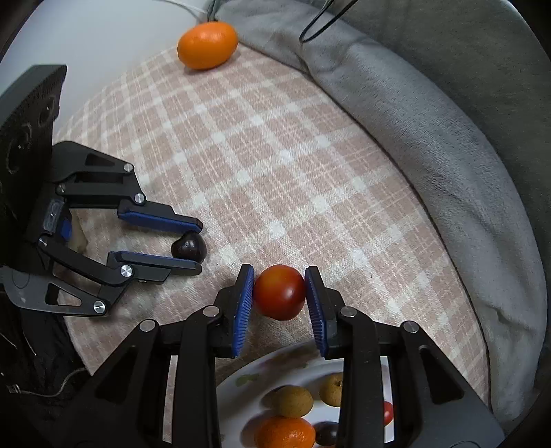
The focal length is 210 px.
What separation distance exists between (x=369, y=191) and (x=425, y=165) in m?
0.054

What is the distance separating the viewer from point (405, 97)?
0.127 m

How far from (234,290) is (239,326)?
0.020 meters

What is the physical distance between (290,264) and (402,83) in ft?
0.562

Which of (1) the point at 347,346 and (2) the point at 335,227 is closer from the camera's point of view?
(1) the point at 347,346

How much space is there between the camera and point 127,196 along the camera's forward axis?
0.372ft

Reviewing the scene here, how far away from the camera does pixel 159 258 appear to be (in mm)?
111

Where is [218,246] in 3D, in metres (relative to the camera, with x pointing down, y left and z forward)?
(0.020, 0.042, 0.147)

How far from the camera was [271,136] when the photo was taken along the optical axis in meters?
0.174

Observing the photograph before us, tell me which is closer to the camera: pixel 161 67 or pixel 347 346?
pixel 347 346

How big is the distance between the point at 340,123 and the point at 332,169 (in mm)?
54

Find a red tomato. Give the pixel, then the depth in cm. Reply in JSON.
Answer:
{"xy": [280, 292], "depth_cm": 10.3}

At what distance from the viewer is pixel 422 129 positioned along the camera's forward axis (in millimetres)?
126

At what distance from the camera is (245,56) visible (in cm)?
21.3

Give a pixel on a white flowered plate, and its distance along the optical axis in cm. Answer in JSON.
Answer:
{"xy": [241, 376], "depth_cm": 9.2}

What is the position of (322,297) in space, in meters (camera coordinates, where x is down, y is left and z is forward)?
(0.035, -0.020, 0.087)

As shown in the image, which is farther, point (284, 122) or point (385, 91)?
point (284, 122)

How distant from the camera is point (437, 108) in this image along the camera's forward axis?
0.115 meters

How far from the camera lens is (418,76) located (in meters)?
0.119
